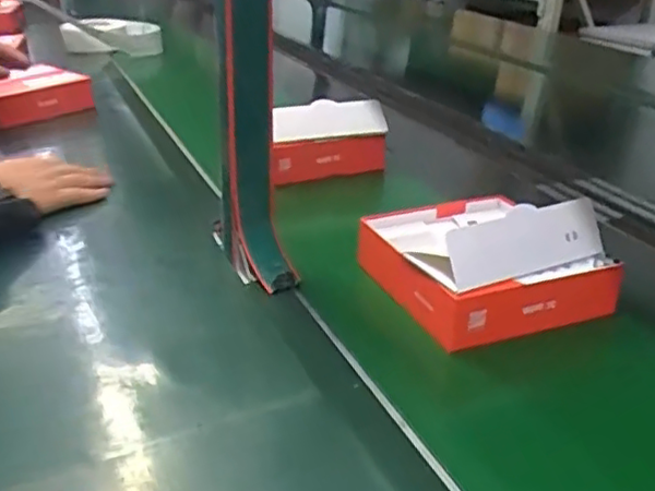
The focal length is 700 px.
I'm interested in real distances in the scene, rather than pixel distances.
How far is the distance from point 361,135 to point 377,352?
38.6cm

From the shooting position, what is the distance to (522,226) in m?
0.628

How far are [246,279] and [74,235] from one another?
0.800ft

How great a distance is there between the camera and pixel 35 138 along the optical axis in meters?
1.212

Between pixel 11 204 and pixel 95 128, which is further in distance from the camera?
pixel 95 128

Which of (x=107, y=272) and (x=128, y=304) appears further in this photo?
(x=107, y=272)

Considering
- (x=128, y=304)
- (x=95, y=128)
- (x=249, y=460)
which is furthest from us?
(x=95, y=128)

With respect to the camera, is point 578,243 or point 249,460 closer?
point 249,460

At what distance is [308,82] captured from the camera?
1.851m

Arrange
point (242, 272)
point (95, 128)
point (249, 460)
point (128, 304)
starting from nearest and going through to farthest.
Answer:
point (249, 460)
point (128, 304)
point (242, 272)
point (95, 128)

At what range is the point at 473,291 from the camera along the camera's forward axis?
60.0 cm

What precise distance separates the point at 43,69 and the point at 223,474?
1.009 metres

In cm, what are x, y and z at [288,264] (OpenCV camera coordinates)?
(-4.0, 2.0, 71.8)

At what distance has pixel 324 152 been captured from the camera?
99.4 centimetres

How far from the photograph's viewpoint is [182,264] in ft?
2.422

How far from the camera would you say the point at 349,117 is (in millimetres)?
995

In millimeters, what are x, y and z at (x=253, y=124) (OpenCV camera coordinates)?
(-74, -121, 697)

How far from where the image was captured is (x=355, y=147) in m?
1.011

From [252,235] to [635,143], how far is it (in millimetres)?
2242

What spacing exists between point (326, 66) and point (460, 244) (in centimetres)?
131.5

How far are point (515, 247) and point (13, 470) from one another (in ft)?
1.436

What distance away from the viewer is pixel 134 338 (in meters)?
0.620

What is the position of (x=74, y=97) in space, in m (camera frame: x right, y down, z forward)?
(-0.463, -0.271, 1.260)
